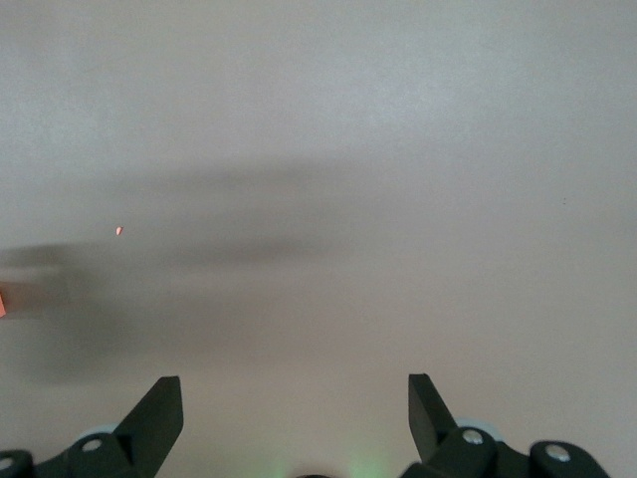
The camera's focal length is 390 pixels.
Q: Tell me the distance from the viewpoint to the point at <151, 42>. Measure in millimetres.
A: 506 millimetres
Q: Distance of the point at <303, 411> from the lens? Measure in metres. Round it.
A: 0.67 metres
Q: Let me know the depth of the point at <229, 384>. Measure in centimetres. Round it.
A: 66 centimetres
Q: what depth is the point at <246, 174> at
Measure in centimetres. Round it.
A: 55 centimetres
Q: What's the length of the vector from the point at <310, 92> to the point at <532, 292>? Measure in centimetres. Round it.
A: 44 centimetres
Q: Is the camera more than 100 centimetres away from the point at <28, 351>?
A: no
